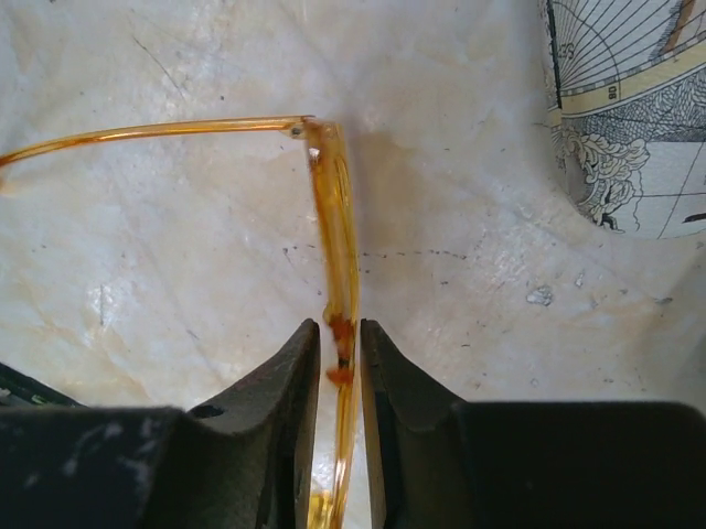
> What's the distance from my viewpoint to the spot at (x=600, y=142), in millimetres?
108 mm
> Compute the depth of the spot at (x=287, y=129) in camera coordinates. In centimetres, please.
14.8 cm
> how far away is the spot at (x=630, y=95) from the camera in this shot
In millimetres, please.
101 mm
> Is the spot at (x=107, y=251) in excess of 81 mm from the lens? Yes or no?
yes
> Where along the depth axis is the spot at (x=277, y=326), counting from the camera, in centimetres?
17.9 cm
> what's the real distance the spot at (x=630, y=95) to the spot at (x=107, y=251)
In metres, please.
0.184 m
